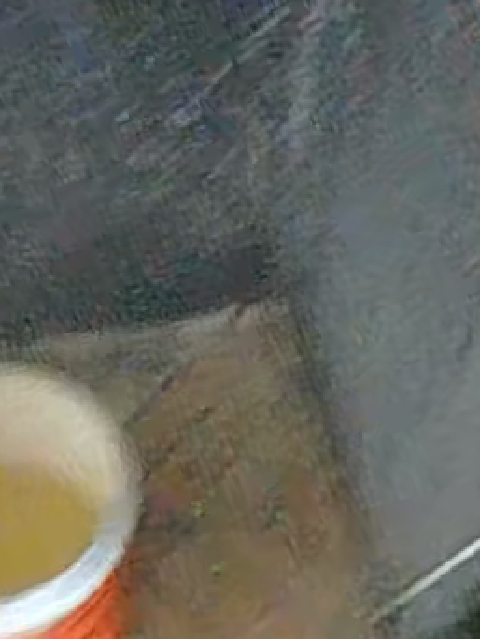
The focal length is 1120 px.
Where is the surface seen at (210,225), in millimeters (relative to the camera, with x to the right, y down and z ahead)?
(-28, -87, 1030)

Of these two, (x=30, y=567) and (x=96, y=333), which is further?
(x=96, y=333)

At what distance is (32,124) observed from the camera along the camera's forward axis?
914mm

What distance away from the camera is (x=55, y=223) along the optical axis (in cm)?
98.9

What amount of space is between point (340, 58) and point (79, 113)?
0.224 m

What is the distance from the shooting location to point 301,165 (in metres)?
1.001

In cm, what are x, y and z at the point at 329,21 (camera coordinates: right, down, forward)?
(7.4, -24.3, 90.0)

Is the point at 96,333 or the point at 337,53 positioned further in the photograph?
the point at 96,333

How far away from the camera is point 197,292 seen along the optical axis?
1.071 meters

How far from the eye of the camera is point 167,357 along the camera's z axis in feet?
3.610

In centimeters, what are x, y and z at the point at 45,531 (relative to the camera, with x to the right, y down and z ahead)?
(-12.4, 13.3, 72.9)

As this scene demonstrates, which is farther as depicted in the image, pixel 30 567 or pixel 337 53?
pixel 337 53

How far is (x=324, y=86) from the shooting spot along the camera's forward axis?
944 mm

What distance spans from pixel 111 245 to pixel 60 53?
206 mm

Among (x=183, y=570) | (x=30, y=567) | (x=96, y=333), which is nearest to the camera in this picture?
(x=30, y=567)

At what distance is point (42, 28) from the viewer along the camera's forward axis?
2.815 ft

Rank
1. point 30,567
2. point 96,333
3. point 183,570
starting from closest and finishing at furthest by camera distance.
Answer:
point 30,567 < point 183,570 < point 96,333

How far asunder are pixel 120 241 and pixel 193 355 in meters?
0.147

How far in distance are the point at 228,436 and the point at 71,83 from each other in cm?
32.8

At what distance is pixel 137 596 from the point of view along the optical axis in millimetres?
880

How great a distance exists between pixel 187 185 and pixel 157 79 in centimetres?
11.8

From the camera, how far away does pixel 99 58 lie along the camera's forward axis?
89.2 centimetres

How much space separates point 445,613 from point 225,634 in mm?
162
